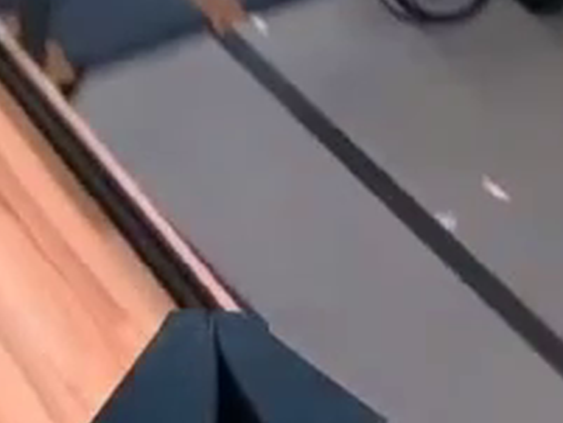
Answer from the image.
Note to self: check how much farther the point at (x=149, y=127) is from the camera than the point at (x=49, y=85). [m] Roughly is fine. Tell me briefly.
1.2 m.
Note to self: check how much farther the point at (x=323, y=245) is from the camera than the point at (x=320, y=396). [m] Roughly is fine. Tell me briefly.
1.8 m.
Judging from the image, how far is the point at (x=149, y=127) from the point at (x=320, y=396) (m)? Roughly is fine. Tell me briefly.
Somewhere around 2.0 m.
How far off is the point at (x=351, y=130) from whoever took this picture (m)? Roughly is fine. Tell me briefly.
2.2 m, roughly.
